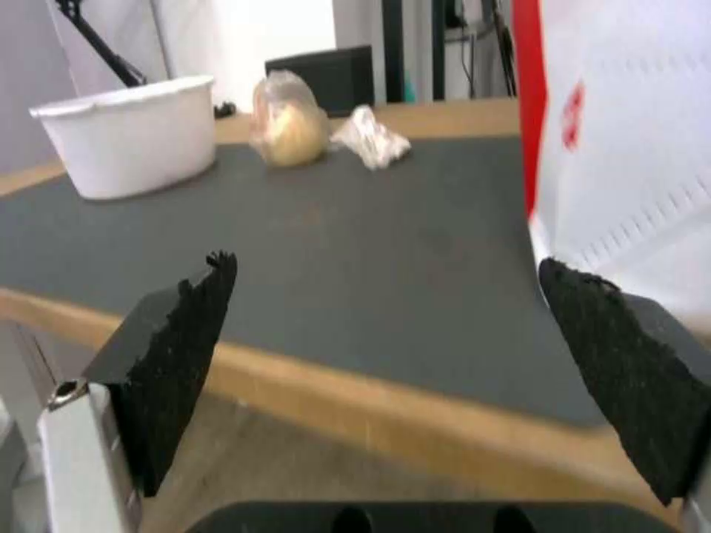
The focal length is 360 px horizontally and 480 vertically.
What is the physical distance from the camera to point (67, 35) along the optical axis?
3.750 ft

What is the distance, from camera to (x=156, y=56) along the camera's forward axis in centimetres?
103.0

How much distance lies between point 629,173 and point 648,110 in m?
0.02

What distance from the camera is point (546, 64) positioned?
0.656 ft

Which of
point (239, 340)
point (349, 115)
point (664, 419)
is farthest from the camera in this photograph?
point (349, 115)

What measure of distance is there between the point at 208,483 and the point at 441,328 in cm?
114.2

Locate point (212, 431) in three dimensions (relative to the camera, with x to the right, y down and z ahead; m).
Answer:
(-0.506, 0.446, 1.259)

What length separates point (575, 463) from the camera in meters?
0.15

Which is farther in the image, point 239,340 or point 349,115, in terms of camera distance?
point 349,115

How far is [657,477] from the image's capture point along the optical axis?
0.08 m

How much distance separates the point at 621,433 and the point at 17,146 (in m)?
1.40

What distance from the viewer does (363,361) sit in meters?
0.20

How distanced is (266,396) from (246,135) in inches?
23.17

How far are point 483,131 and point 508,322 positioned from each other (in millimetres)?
371

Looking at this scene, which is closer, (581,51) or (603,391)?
(603,391)

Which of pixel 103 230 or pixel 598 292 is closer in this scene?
pixel 598 292

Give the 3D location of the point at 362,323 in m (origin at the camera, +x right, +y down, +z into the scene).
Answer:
(0.004, 0.028, 0.227)

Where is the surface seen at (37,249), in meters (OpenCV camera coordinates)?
(-0.343, -0.011, 0.383)

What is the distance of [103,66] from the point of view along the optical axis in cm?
113.6

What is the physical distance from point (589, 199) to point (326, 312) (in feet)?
0.52

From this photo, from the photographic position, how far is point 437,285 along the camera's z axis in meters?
0.25

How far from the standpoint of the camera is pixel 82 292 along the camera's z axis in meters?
0.30

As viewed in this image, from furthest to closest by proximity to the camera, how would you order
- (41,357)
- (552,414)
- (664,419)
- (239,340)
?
1. (41,357)
2. (239,340)
3. (552,414)
4. (664,419)
